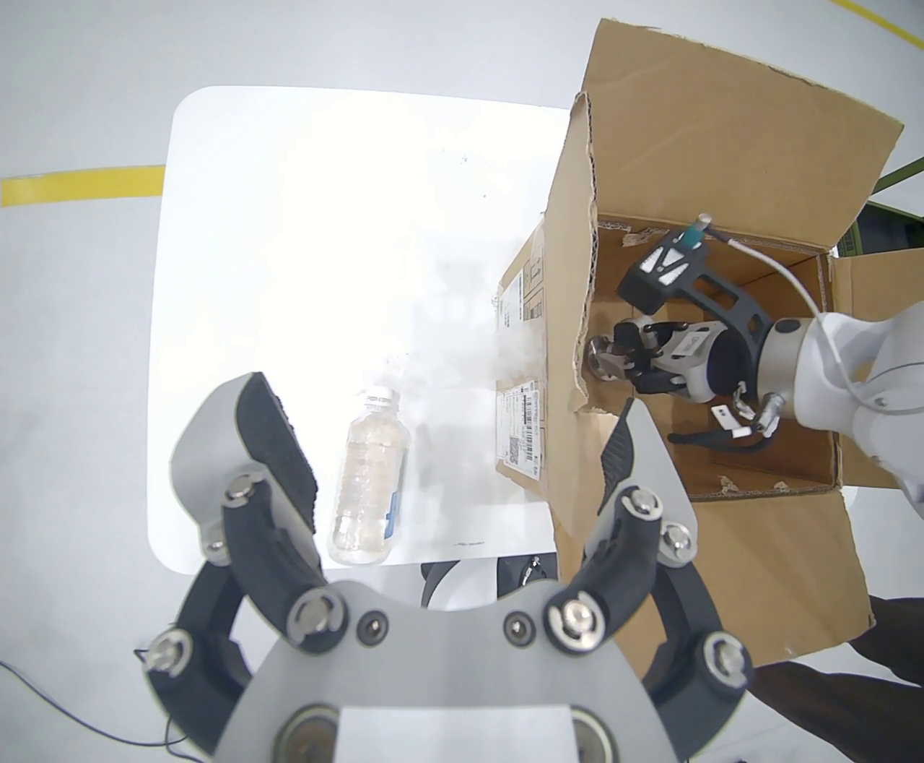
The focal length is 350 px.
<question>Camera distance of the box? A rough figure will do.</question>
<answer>24 cm</answer>
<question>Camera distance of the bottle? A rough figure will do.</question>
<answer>35 cm</answer>
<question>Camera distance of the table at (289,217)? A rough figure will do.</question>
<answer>41 cm</answer>
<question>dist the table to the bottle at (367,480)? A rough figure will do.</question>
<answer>33 cm</answer>
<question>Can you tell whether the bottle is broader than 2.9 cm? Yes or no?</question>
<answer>yes</answer>
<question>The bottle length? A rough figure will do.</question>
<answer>19 cm</answer>
